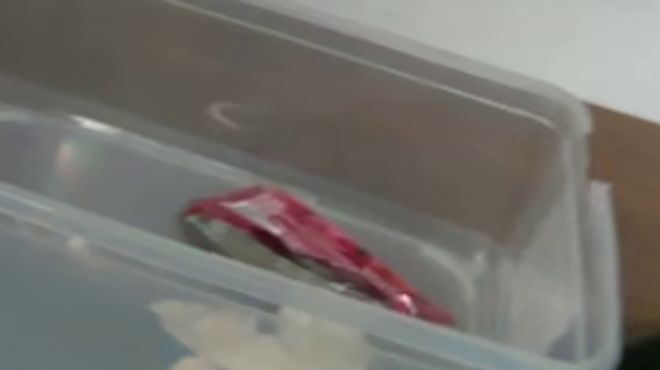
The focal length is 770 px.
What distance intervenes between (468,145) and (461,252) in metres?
0.061

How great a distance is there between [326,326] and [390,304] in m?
0.097

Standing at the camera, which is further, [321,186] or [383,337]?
[321,186]

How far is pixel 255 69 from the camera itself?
15.51 inches

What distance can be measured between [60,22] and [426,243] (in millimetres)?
225

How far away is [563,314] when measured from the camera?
269 millimetres

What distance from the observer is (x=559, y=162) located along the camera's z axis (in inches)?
13.41

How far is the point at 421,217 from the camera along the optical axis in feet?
1.365

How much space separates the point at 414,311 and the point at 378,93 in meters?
0.117

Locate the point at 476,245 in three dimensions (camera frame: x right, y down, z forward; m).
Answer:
(0.077, 0.032, 0.409)

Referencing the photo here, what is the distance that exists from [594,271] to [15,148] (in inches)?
11.50

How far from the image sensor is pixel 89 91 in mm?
428

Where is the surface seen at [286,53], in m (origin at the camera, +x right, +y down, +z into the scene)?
(-0.022, -0.066, 0.384)

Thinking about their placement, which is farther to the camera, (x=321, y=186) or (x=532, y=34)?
(x=532, y=34)

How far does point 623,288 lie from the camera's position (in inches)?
16.75

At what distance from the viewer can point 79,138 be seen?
41.9cm

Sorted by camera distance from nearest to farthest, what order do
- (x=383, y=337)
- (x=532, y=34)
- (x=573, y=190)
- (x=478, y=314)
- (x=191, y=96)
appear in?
(x=383, y=337) < (x=573, y=190) < (x=478, y=314) < (x=191, y=96) < (x=532, y=34)

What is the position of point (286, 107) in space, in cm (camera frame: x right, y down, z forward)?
(-2.2, -4.0, 40.1)

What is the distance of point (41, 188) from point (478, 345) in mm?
249

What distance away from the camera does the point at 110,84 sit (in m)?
0.422

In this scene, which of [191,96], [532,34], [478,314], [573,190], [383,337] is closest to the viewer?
[383,337]

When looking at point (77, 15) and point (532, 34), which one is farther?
point (532, 34)

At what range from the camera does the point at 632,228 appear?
476 mm
